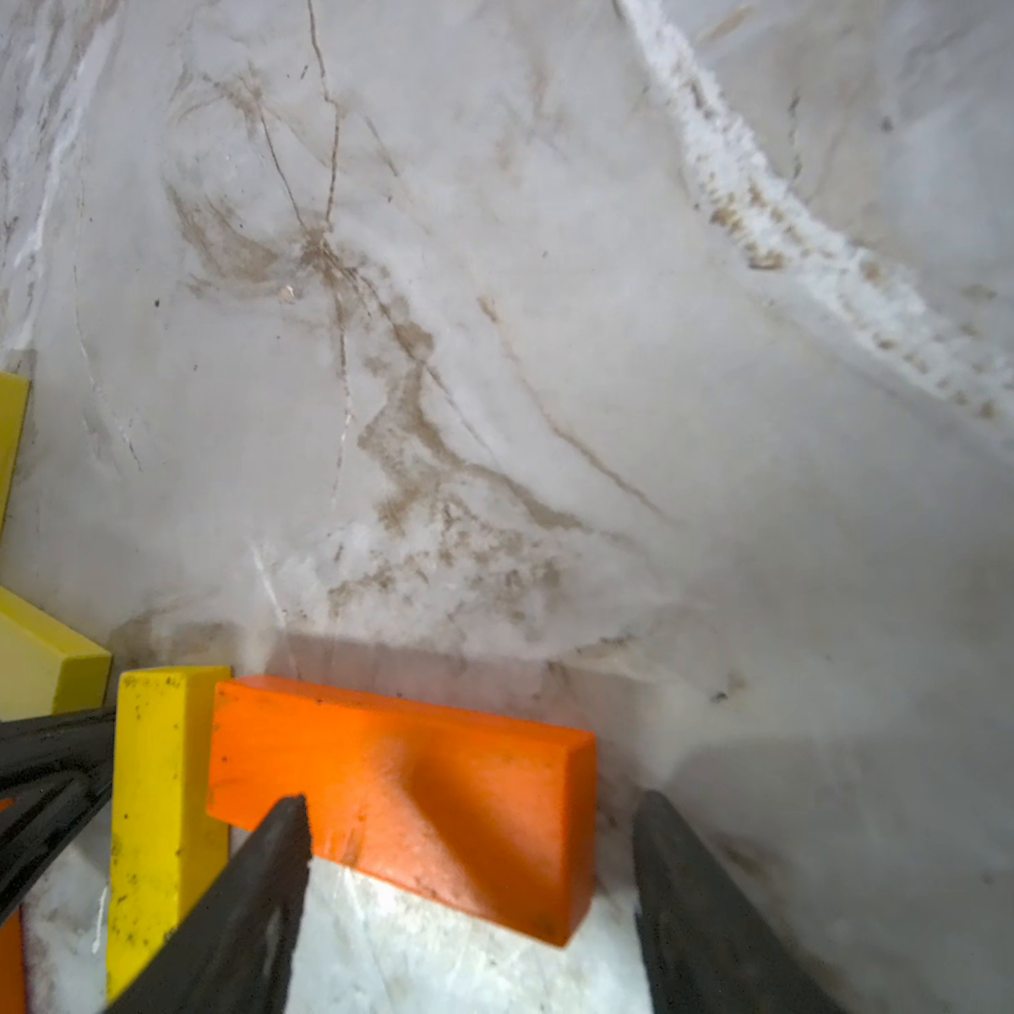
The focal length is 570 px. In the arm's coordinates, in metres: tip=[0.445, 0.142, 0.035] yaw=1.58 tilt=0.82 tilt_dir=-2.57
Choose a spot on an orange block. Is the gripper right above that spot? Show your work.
Orange block: pixel (401, 791)
Going straight down, the gripper lands at: (482, 823)
Error right in the picture ≈ -0.017 m
Error up in the picture ≈ 0.002 m
Picture right, in the arm's axes = (cos(yaw), sin(yaw)) = (cos(1.58), sin(1.58)) = (-0.009, 1.000)
Picture up, in the arm's axes = (-sin(yaw), cos(yaw)) = (-1.000, -0.009)
Move = error right · picture right + error up · picture up = -0.017 · (-0.009, 1.000) + 0.002 · (-1.000, -0.009) = (-0.002, -0.017) m
New position = tip + move = (0.445, 0.142) + (-0.002, -0.017) = (0.443, 0.125) m
Length of the move = √((-0.002)² + (-0.017)²) = 0.017 m
Lined up (within 0.02 m)? 0.017 < 0.02, so yes
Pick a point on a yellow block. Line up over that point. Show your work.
Yellow block: pixel (163, 808)
Going straight down, the gripper lands at: (482, 823)
Error right in the picture ≈ -0.088 m
Error up in the picture ≈ -0.011 m (measured parallel to the ground, though from here the point appears above the landing spot)
Picture right, in the arm's axes = (cos(yaw), sin(yaw)) = (cos(1.58), sin(1.58)) = (-0.009, 1.000)
Picture up, in the arm's axes = (-sin(yaw), cos(yaw)) = (-1.000, -0.009)
Move = error right · picture right + error up · picture up = -0.088 · (-0.009, 1.000) + (-0.011) · (-1.000, -0.009) = (0.012, -0.088) m
New position = tip + move = (0.445, 0.142) + (0.012, -0.088) = (0.457, 0.054) m
Length of the move = √(0.012² + (-0.088)²) = 0.089 m
Lined up before moving (within 0.02 m)? 0.089 ≥ 0.02, so no
